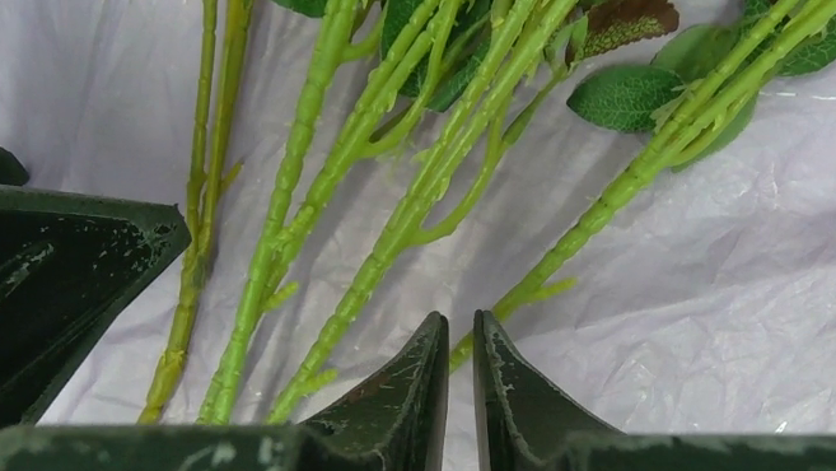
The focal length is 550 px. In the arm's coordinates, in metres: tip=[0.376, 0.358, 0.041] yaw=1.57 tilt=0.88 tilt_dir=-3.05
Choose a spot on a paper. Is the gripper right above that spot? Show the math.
Paper: pixel (790, 299)
Spot straight below the gripper: (468, 313)
Gap right in the picture ≈ 0.094 m
Gap up in the picture ≈ 0.006 m
Picture right, in the arm's axes = (cos(yaw), sin(yaw)) = (cos(1.57), sin(1.57)) = (0.001, 1.000)
Picture up, in the arm's axes = (-sin(yaw), cos(yaw)) = (-1.000, 0.001)
Move = gap right × picture right + gap up × picture up = 0.094 × (0.001, 1.000) + 0.006 × (-1.000, 0.001) = (-0.006, 0.094) m
New position = tip + move = (0.376, 0.358) + (-0.006, 0.094) = (0.370, 0.452) m
Distance to move = √((-0.006)² + 0.094²) = 0.094 m
Lined up (within 0.02 m)? 0.094 ≥ 0.02, so no
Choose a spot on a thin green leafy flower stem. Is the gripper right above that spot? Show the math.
Thin green leafy flower stem: pixel (652, 159)
Spot straight below the gripper: (468, 313)
Gap right in the picture ≈ 0.051 m
Gap up in the picture ≈ 0.044 m
Picture right, in the arm's axes = (cos(yaw), sin(yaw)) = (cos(1.57), sin(1.57)) = (0.001, 1.000)
Picture up, in the arm's axes = (-sin(yaw), cos(yaw)) = (-1.000, 0.001)
Move = gap right × picture right + gap up × picture up = 0.051 × (0.001, 1.000) + 0.044 × (-1.000, 0.001) = (-0.044, 0.051) m
New position = tip + move = (0.376, 0.358) + (-0.044, 0.051) = (0.332, 0.409) m
Distance to move = √((-0.044)² + 0.051²) = 0.067 m
Lined up (within 0.02 m)? 0.067 ≥ 0.02, so no
